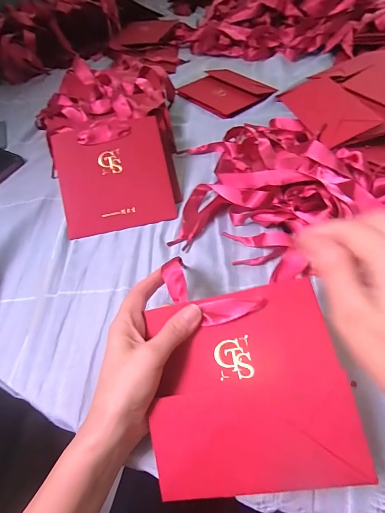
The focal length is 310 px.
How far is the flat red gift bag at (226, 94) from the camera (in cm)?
57.5
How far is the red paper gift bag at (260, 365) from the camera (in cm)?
23.1
